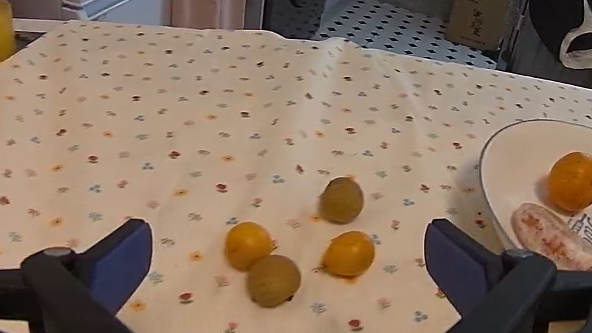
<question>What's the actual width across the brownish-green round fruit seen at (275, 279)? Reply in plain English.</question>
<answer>It's about 28 millimeters across.</answer>
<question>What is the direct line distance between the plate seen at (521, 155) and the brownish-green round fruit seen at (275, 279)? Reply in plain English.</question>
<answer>Somewhere around 210 millimeters.</answer>
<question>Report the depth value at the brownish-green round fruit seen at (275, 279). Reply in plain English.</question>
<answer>233 millimeters or so.</answer>
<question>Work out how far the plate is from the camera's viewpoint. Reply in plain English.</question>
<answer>Depth: 338 millimeters.</answer>
